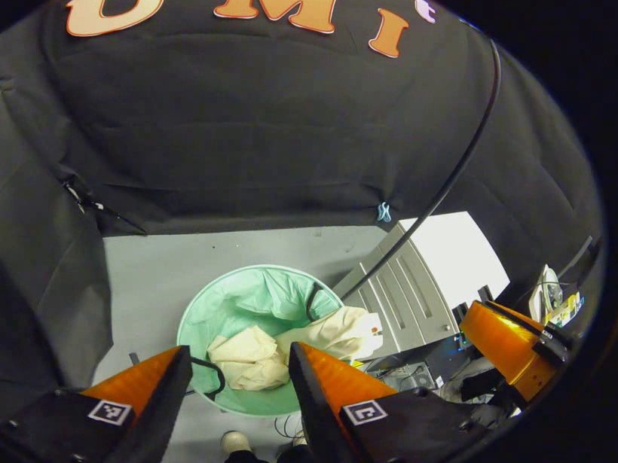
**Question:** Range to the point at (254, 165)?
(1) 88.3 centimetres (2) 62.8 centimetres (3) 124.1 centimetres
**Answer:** 1

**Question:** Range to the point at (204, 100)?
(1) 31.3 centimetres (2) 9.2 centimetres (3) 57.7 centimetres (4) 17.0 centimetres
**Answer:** 3

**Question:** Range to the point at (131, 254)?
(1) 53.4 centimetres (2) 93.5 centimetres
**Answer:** 2

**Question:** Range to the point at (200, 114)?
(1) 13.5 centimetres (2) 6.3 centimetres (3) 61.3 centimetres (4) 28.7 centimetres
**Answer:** 3

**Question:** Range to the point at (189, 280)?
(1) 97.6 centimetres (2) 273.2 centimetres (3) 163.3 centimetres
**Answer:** 1

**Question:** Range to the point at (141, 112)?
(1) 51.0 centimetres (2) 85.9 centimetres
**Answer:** 1

